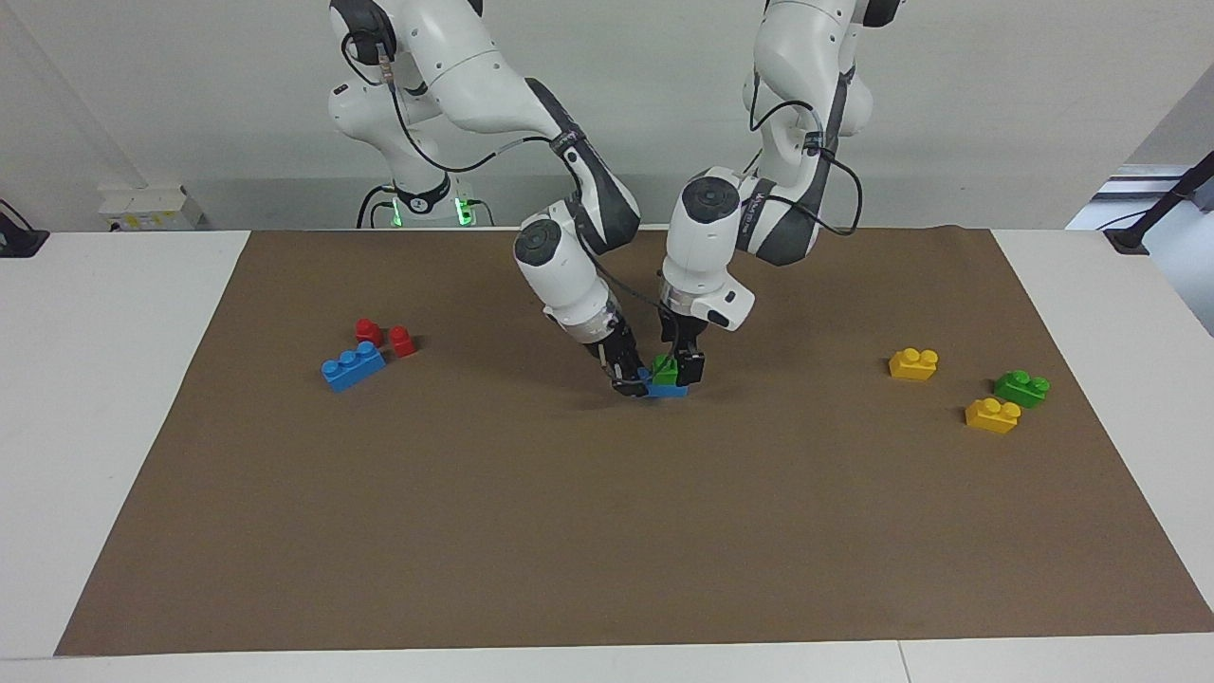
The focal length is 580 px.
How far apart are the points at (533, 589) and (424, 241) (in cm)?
73.5
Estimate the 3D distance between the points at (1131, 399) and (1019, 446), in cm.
25.8
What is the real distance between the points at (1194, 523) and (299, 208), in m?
2.325
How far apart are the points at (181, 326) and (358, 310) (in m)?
0.316
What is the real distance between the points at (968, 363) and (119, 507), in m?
1.416
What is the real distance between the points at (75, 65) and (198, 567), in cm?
150.4
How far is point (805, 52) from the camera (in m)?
0.739
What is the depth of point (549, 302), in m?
0.786
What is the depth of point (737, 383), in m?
1.025
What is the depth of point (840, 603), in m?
0.815
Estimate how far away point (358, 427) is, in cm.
96.3
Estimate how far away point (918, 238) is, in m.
1.244
